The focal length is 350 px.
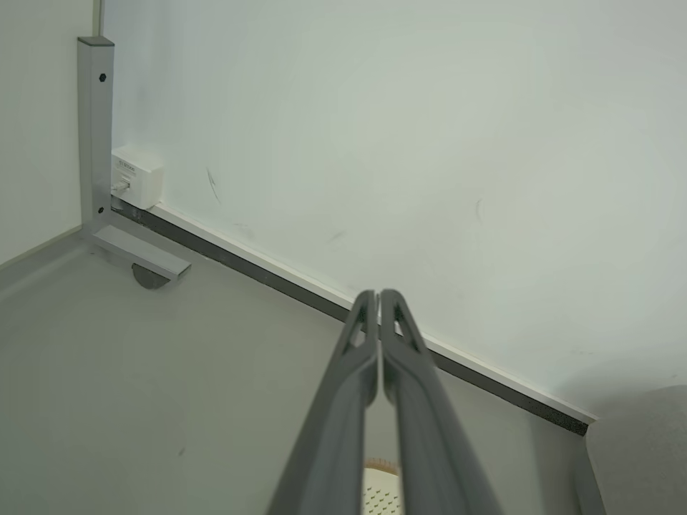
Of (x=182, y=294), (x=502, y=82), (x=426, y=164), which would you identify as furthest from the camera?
(x=182, y=294)

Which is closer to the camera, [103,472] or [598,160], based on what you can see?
[103,472]

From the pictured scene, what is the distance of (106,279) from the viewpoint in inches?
26.08

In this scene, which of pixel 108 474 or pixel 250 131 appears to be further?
pixel 250 131

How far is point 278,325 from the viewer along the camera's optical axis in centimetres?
73.1

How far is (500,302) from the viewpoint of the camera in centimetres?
67.8

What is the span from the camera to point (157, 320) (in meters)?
0.636

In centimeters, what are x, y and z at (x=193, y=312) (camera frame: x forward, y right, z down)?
(67.9, -28.5, 10.5)

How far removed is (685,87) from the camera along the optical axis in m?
0.442

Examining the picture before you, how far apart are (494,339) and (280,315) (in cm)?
46.7

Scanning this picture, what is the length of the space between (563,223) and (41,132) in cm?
79.9

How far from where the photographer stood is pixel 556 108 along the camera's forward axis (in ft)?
1.644

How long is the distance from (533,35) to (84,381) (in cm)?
81.1

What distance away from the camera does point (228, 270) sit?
0.795 meters

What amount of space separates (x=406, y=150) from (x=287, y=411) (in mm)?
488

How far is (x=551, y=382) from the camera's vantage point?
0.741 m

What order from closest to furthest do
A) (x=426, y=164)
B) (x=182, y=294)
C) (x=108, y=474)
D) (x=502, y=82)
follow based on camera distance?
(x=108, y=474)
(x=502, y=82)
(x=426, y=164)
(x=182, y=294)

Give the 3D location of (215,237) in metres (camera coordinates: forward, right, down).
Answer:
(0.765, -0.271, -0.041)

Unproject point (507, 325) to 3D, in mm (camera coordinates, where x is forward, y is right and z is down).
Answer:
(700, 343, 144)

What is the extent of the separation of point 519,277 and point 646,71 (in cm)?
36.8

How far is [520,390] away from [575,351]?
0.510ft

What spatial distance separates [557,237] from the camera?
23.17 inches
